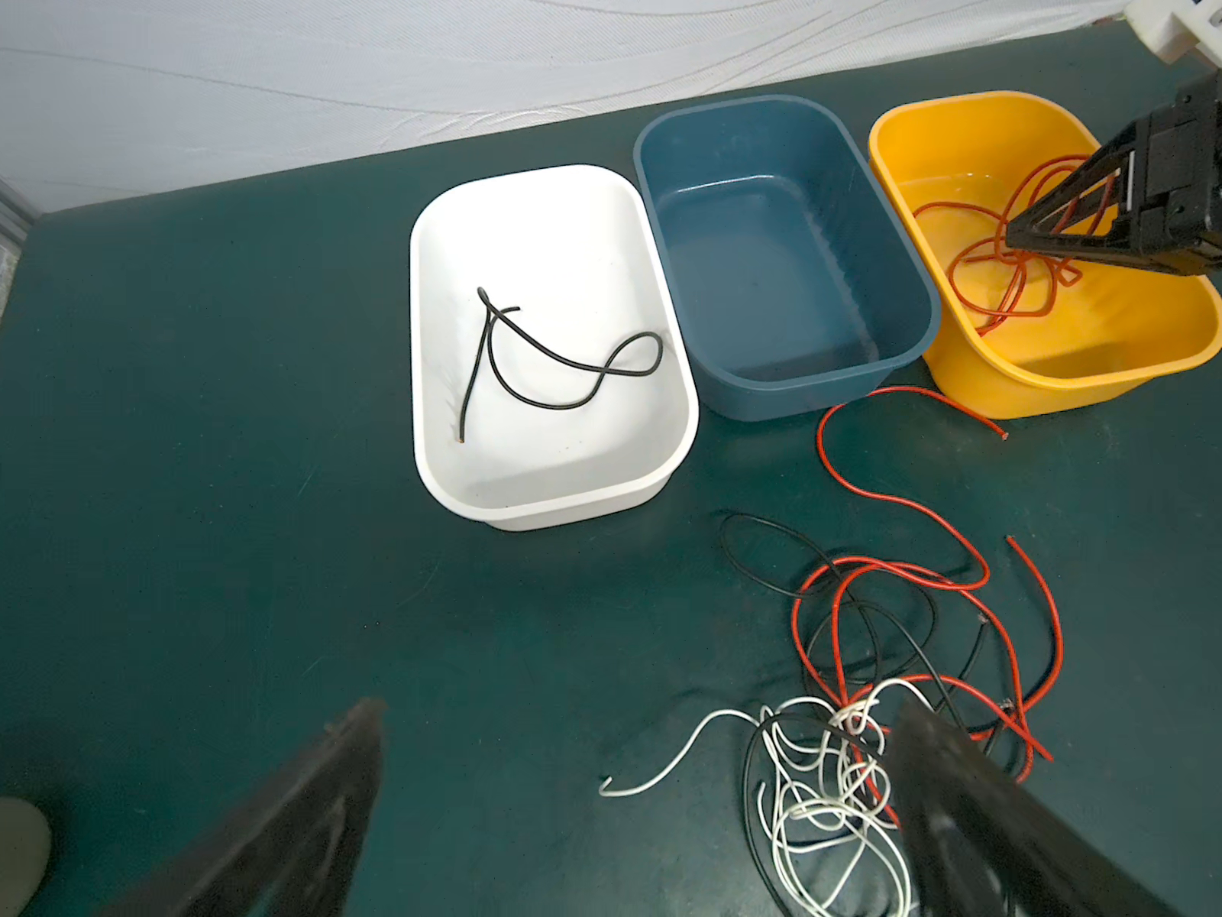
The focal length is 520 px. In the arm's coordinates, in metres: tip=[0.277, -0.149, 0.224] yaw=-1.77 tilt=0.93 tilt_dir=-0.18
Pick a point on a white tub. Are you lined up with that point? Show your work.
White tub: pixel (518, 462)
Where the gripper would land if lowered vertically: (636, 726)
Error right in the picture: about -0.079 m
Error up in the picture: about 0.151 m
Picture right, in the arm's axes = (cos(yaw), sin(yaw)) = (cos(-1.77), sin(-1.77)) = (-0.198, -0.980)
Picture up, in the arm's axes = (-sin(yaw), cos(yaw)) = (0.980, -0.198)
Move = error right * picture right + error up * picture up = -0.079 * (-0.198, -0.980) + 0.151 * (0.980, -0.198) = (0.164, 0.048) m
Goal = tip + move = (0.277, -0.149) + (0.164, 0.048) = (0.441, -0.101) m
Length of the move = sqrt(0.164^2 + 0.048^2) = 0.171 m
Lined up (within 0.02 m)? 0.171 >= 0.02, so no
